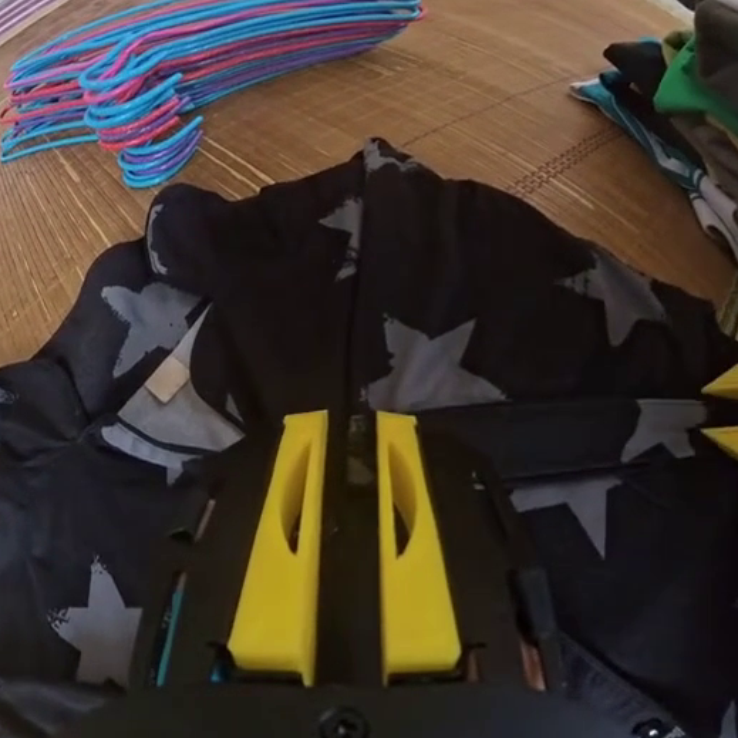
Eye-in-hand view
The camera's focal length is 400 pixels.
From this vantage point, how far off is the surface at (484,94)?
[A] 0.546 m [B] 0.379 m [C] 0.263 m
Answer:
B
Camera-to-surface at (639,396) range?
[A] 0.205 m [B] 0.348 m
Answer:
A
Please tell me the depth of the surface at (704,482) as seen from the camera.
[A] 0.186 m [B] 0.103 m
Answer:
A
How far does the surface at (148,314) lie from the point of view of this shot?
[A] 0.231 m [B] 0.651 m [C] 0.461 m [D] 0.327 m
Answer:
A
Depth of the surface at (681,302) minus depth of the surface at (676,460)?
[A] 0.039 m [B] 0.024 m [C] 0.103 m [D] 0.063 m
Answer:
A
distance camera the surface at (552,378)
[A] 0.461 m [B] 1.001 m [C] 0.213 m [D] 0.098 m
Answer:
C
